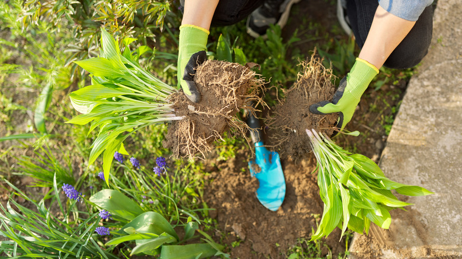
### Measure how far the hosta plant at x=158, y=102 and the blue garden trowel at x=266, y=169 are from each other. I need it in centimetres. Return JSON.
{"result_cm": 33.9}

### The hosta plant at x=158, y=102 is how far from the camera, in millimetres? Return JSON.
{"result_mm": 800}

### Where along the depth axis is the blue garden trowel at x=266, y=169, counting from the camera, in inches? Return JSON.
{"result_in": 36.0}

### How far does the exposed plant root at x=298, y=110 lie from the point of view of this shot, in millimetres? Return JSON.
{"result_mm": 815}

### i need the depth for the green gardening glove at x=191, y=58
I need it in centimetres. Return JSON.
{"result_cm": 75.6}

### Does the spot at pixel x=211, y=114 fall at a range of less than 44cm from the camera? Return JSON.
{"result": false}

